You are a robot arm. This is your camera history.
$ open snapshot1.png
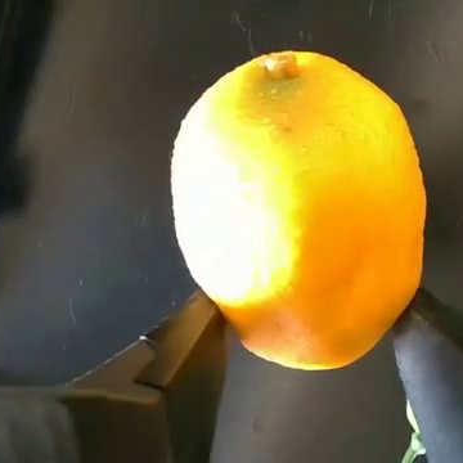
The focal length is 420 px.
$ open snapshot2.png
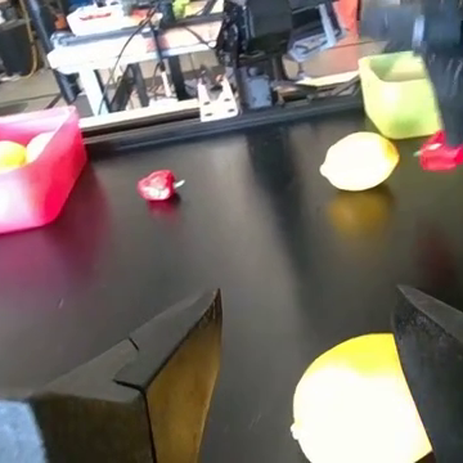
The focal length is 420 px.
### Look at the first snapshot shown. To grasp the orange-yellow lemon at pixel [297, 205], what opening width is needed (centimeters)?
5.2 cm

